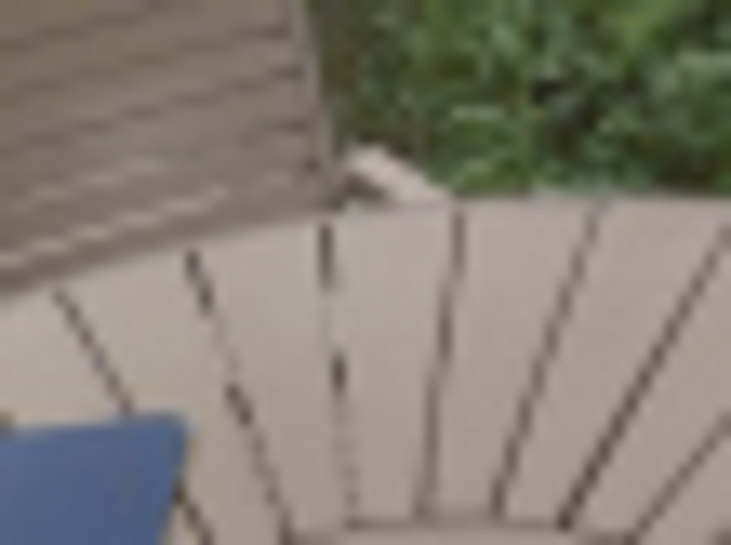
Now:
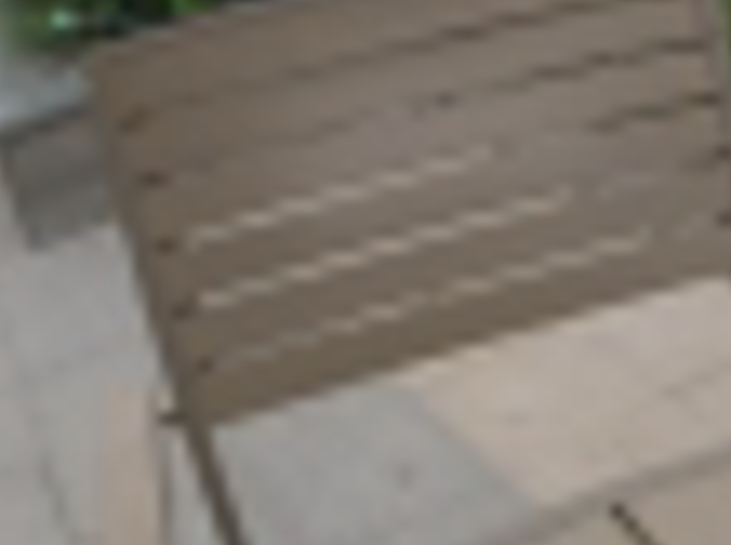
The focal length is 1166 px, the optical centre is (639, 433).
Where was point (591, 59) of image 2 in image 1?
[192, 45]
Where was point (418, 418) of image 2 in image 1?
hidden
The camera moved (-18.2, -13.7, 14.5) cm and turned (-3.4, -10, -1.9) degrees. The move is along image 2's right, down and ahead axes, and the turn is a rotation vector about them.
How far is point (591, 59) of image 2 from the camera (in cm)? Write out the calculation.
Same point in image 1: (192, 45)
Lens distortion: too large to triangulate
Estimated depth ≈ 83.2 cm
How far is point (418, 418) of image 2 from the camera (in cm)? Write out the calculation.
Same point in image 1: hidden, so can't triangulate
Estimated depth ≈ 179.4 cm
